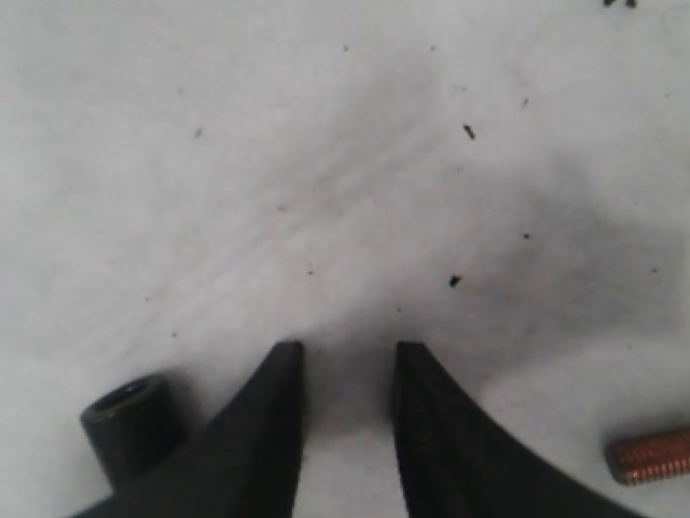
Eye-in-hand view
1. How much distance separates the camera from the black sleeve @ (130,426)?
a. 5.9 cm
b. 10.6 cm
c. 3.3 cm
b
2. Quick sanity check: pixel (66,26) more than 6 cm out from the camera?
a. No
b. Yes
b
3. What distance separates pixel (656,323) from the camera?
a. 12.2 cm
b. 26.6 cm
a
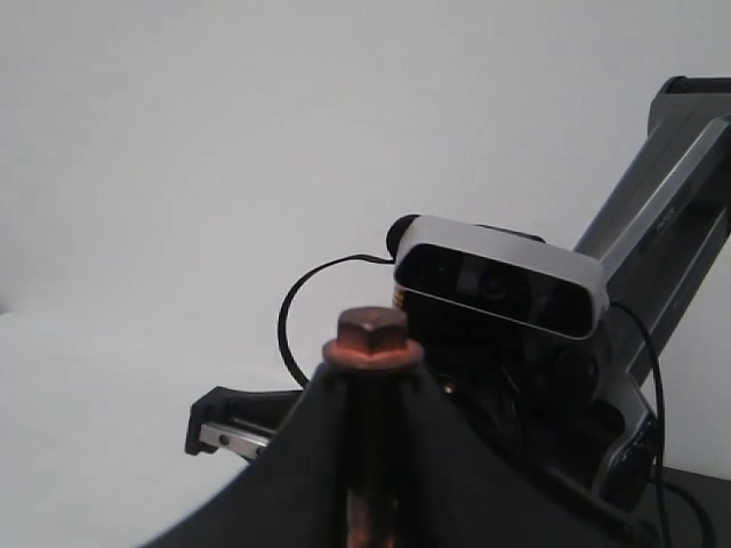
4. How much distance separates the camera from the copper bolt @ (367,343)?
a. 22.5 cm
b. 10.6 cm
b
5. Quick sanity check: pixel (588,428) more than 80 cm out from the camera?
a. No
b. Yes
a
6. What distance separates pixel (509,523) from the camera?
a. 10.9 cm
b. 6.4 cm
b
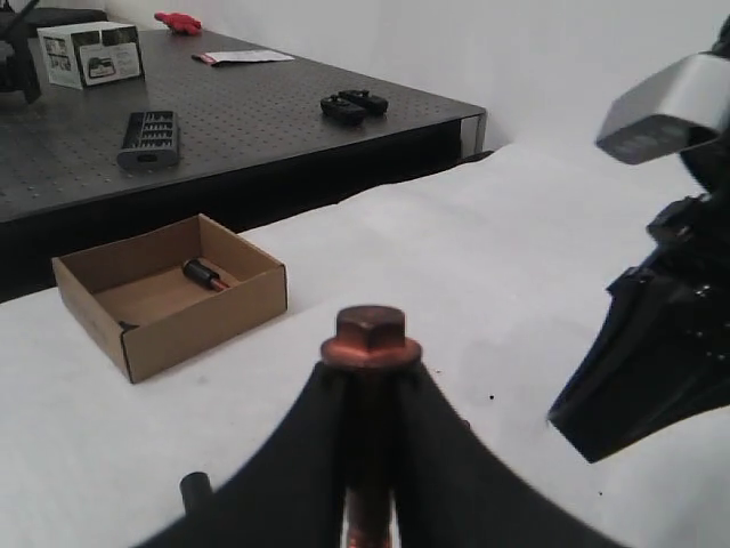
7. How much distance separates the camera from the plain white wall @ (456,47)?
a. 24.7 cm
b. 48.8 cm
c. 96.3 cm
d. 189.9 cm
c
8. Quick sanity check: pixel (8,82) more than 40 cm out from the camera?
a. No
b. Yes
b
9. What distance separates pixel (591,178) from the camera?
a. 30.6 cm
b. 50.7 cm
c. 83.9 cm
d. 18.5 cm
c
